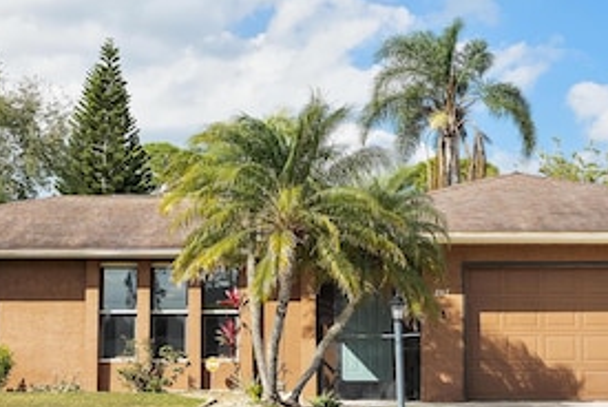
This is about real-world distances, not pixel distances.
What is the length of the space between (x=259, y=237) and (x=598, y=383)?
6.54 m

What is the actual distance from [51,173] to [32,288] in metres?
28.5

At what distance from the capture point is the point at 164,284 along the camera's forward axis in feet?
69.1

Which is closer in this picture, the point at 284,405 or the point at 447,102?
the point at 284,405

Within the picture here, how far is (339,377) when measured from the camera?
1975 cm

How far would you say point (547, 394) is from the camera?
1913cm

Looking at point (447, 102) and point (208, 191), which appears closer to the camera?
point (208, 191)

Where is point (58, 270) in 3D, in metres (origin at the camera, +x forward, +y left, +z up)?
(21.14, 4.56, -1.25)

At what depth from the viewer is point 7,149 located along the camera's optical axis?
157 feet

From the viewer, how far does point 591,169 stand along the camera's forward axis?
47.8 meters

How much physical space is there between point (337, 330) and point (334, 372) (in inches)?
116

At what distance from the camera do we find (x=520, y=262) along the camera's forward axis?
63.2 feet

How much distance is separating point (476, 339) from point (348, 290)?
158 inches

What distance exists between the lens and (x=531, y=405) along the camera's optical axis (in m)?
18.2

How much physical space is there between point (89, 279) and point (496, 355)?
7.46 meters

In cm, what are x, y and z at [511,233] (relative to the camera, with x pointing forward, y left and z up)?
(1861, -338, -49)

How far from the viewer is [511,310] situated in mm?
19243

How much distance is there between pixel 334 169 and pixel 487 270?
11.2 feet

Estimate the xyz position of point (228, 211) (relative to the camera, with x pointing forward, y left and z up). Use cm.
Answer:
(1645, 108, -11)

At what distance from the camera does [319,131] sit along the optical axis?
54.6 ft

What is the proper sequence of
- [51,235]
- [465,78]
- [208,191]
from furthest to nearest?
[465,78] > [51,235] > [208,191]

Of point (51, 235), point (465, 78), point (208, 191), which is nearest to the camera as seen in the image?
point (208, 191)

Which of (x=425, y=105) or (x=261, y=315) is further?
(x=425, y=105)
